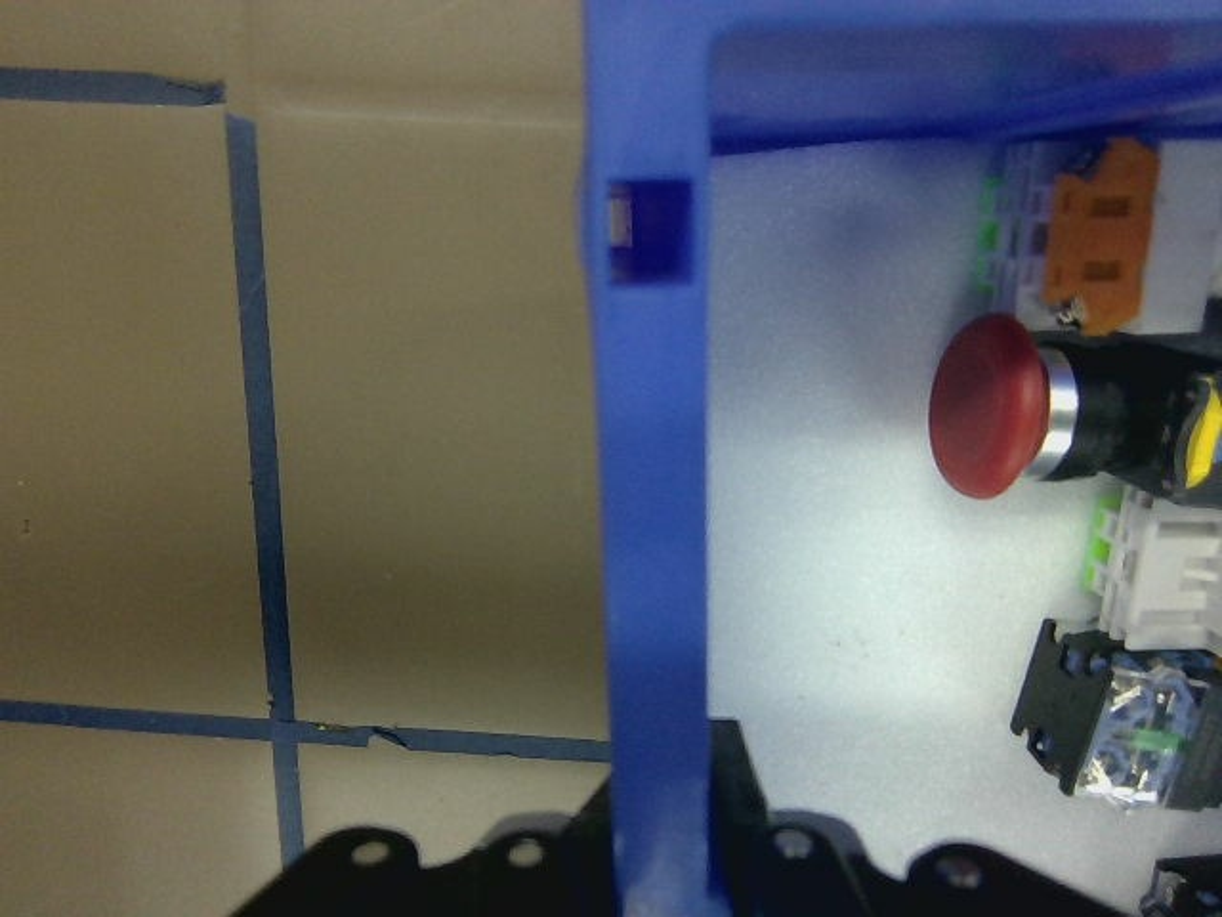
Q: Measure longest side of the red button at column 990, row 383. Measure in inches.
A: approximately 1.7 in
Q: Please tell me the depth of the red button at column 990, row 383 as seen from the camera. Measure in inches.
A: approximately 8.1 in
